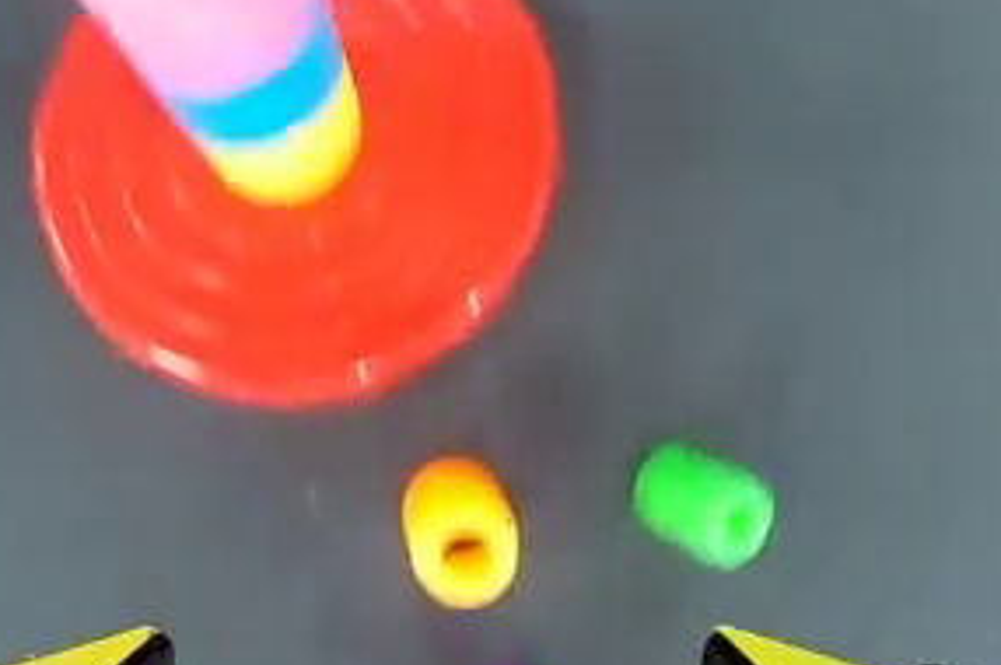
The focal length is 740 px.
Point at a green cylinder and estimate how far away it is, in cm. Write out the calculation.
Pixel: (701, 502)
Opposite edges: (681, 547), (725, 460)
Span in pixels = √((725 − 681)² + (547 − 460)²) = 97 px
Actual span ≈ 2.8 cm
Distance = focal length × actual span / span in pixels = 740 × 2.8 / 97 = 21.4 cm
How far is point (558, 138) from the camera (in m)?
0.215
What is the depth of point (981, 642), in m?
0.258
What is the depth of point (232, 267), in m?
0.202
